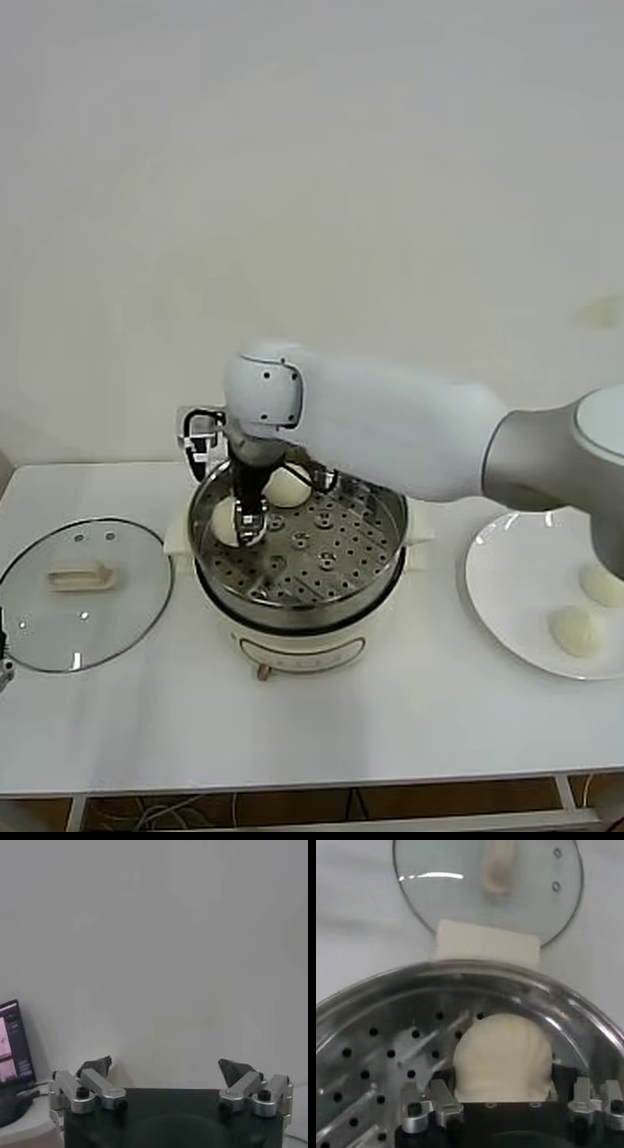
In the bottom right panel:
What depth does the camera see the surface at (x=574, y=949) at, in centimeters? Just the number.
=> 45
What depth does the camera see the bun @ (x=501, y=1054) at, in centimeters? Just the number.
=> 22
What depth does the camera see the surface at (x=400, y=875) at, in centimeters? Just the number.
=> 43
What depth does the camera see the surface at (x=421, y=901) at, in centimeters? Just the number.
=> 42
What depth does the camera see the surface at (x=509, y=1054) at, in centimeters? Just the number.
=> 22
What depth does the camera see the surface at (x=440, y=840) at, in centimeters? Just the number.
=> 44
